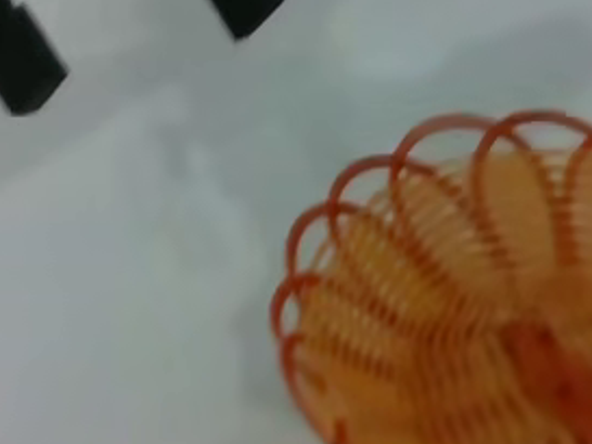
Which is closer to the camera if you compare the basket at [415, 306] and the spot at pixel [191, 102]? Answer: basket at [415, 306]
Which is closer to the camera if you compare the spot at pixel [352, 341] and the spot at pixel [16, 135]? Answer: spot at pixel [352, 341]
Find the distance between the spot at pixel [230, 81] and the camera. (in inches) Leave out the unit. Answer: 22.1
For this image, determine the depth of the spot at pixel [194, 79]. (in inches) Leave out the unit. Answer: 22.4
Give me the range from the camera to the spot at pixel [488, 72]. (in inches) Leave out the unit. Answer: 20.5
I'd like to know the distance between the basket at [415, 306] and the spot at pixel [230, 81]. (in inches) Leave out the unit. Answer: 8.3
